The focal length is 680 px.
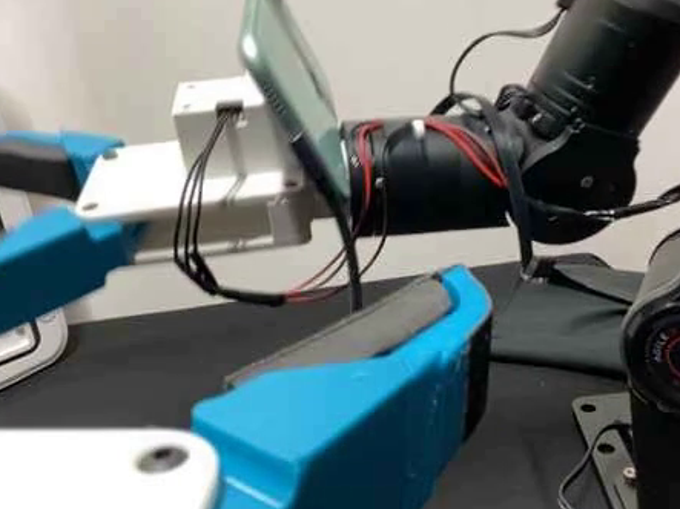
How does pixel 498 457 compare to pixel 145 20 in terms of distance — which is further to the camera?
pixel 145 20

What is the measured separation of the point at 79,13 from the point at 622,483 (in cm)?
66.2

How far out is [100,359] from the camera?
2.388 feet

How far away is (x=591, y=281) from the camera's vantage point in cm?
69.7

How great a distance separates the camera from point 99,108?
75.5 centimetres

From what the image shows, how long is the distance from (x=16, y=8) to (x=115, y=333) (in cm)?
35.9

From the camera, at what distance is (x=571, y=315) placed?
2.103 ft

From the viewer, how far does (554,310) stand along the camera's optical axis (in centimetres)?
65.8

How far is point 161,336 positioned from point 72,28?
0.338 metres

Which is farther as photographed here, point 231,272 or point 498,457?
point 231,272

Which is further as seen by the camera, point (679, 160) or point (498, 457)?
point (679, 160)

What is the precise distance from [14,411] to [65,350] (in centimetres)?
12.2

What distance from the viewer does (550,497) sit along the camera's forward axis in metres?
0.420

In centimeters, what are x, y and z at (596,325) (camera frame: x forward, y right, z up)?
(61.2, 23.0, -6.4)

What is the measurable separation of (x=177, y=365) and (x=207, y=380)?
0.058 metres

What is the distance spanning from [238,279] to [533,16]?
448 millimetres

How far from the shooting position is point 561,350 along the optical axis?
57.0cm

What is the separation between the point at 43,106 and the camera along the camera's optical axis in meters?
0.753

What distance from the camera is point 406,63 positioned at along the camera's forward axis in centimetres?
74.6

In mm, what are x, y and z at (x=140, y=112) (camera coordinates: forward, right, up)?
(758, -218, 156)

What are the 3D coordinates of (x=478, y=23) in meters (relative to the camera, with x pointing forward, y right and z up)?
(0.734, 0.151, 0.253)
